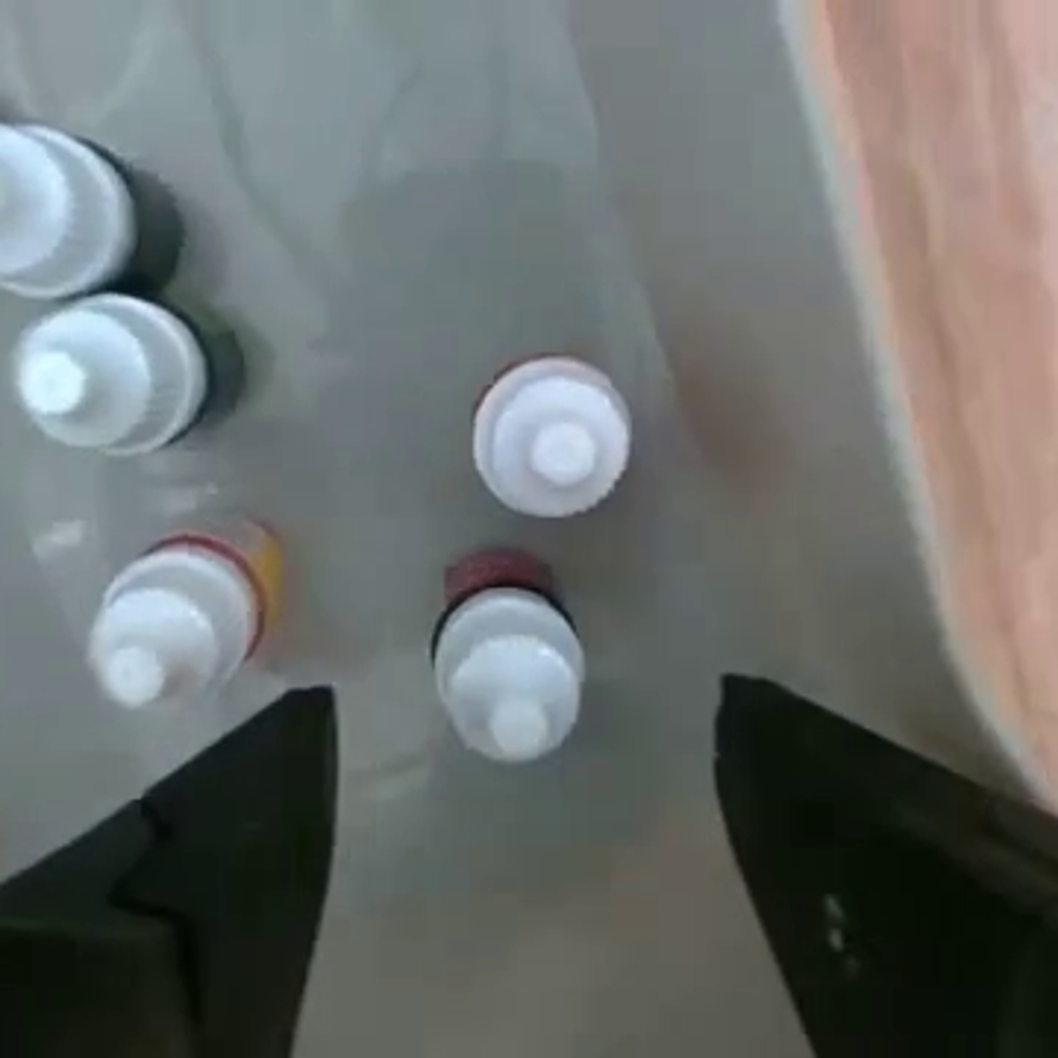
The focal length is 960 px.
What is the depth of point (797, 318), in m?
0.14
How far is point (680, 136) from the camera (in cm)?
13.0
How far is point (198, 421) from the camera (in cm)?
13.7
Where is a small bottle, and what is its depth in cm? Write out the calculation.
Pixel: (551, 412)
Edge pixels: (551, 357), (551, 515)
Apparent size = 515 - 357 = 158 px
True size ~ 1.8 cm
Distance = focal length * true size / apparent size = 960 * 1.8 / 158 = 10.9 cm
